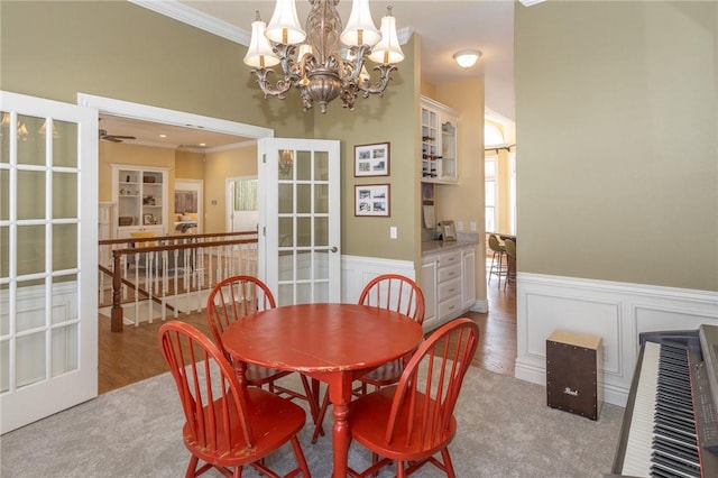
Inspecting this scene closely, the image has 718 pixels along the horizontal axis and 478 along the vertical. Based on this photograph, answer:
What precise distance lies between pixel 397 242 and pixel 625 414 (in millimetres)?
2599

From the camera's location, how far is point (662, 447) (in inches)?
41.5

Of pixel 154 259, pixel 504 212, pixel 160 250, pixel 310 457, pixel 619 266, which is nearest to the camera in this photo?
pixel 310 457

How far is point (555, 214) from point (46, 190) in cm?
343

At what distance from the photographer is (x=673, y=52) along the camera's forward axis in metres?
2.37

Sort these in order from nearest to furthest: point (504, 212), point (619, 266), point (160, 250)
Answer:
point (619, 266), point (160, 250), point (504, 212)

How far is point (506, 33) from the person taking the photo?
12.0 ft

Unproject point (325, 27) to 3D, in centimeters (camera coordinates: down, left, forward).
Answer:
(-121, 19, 221)

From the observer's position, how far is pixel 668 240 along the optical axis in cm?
242

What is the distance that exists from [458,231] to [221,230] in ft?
21.8

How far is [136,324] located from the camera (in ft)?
14.8

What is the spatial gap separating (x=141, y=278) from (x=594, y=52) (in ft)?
21.8

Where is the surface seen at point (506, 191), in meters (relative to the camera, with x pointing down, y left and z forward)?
(-1.14, -3.53, 9.24)

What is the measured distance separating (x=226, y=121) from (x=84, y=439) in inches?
101

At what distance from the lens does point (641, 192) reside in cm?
250

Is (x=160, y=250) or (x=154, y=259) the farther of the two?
(x=154, y=259)

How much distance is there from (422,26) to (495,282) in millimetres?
5011

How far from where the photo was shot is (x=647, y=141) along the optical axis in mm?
2471

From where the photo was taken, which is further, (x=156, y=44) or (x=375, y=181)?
(x=375, y=181)

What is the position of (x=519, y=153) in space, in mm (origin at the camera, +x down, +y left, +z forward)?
(-662, -1242, 2982)

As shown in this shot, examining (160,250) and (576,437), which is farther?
(160,250)

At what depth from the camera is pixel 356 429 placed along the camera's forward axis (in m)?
1.59

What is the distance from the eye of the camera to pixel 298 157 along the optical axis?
3873 mm
